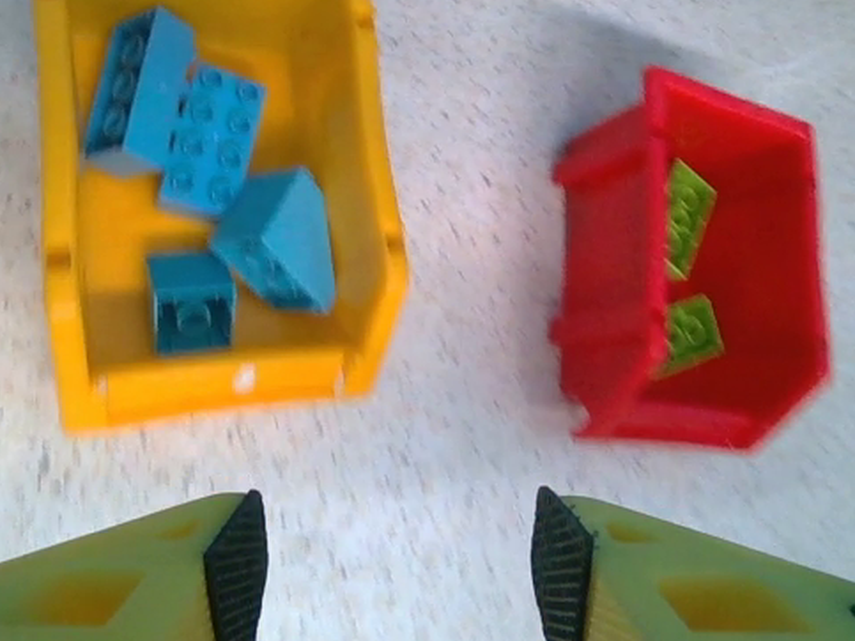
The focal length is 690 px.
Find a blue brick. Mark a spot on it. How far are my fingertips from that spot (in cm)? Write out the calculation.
Where the fingertips would meet: pixel (400, 530), depth ≈ 9.3 cm
Blue brick: pixel (192, 285), depth ≈ 26.8 cm
Ahead = object depth − fingertip depth = 26.8 − 9.3 = 17.5 cm
Right of the fingertips ≈ -7.9 cm
Down from the fingertips ≈ -3.1 cm
Straight-line distance = √(ahead² + right² + down²) = √(17.5² + (-7.9)² + (-3.1)²) = 19.4 cm
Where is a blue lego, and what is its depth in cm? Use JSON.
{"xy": [271, 238], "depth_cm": 26.6}
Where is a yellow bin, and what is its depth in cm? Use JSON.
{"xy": [275, 4], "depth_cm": 29.0}
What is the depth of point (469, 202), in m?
0.367
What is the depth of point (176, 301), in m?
0.272
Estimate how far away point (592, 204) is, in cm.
36.5
